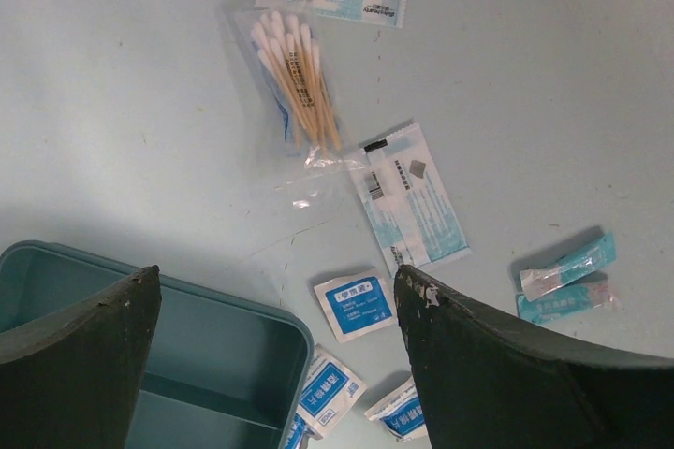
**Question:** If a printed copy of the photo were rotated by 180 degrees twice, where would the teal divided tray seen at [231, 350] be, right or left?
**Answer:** left

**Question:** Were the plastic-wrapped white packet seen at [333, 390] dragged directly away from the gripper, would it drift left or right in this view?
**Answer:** right

